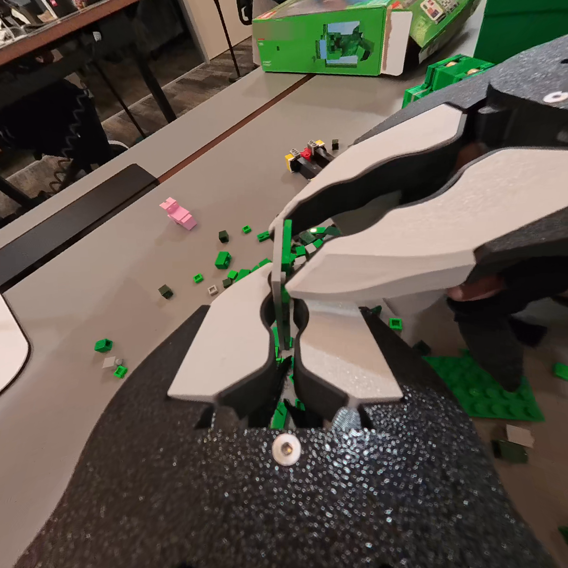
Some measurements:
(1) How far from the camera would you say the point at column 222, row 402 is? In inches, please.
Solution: I'd say 2.5 in.
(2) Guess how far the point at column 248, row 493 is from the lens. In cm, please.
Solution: It's about 4.4 cm away.
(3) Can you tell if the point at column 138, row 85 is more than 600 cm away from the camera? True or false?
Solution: false
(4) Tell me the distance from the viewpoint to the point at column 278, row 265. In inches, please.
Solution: 3.6 in.
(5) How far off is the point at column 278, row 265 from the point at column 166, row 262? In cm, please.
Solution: Straight line: 21.2 cm.
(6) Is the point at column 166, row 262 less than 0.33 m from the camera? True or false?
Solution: true
